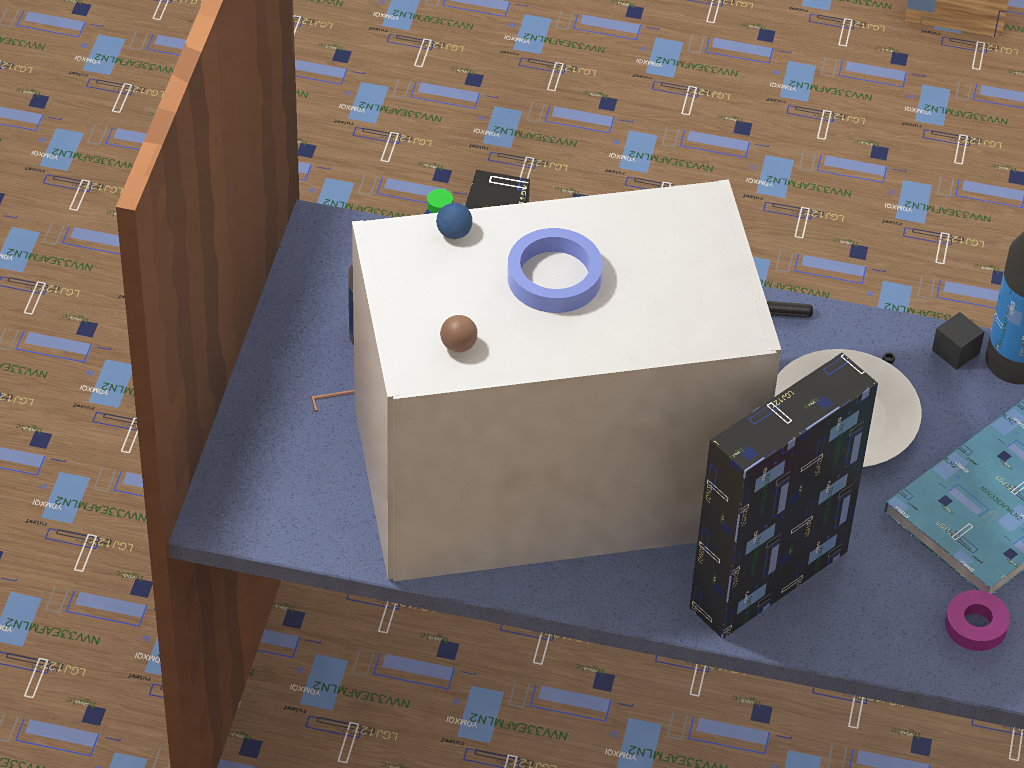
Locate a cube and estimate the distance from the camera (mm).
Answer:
(958, 340), 3744 mm

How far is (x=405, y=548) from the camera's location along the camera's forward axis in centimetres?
349.8

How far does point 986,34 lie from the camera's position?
503.3cm

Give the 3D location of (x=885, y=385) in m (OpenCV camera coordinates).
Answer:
(0.443, 0.002, 3.734)

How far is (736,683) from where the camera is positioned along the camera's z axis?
13.829 feet

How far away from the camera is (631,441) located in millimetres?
3424

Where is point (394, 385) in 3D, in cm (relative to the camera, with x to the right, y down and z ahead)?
(-12.3, 0.2, 330.7)

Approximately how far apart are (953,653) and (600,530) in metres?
0.416

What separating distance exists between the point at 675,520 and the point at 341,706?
79.5cm

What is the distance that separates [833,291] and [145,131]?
3.561 feet

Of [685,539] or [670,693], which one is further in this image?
[670,693]

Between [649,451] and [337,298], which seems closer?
[649,451]

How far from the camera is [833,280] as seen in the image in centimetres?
468.9

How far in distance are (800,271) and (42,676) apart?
129.8cm

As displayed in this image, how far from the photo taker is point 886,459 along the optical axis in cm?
365.1

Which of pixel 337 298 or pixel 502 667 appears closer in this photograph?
pixel 337 298

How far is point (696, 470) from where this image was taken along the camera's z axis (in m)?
3.485

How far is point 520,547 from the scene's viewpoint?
3.535 meters
